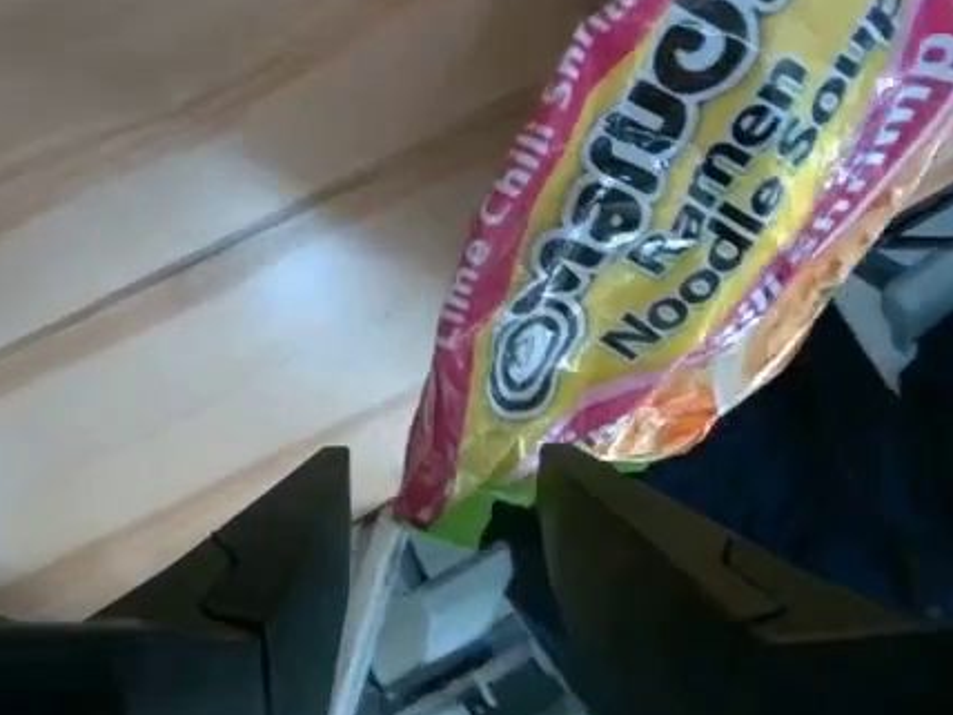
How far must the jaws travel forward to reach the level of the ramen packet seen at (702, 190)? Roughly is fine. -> 2 cm
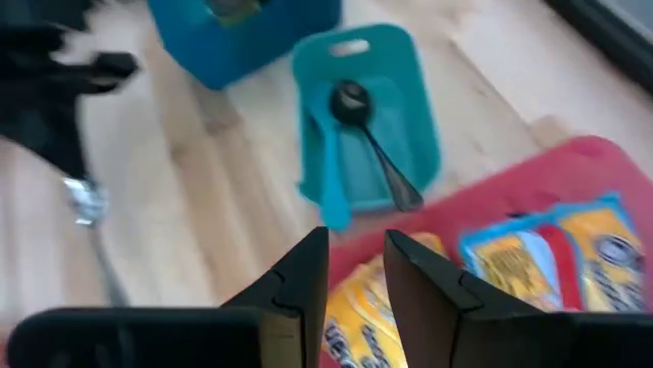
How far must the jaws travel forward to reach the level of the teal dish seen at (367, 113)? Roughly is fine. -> 20 cm
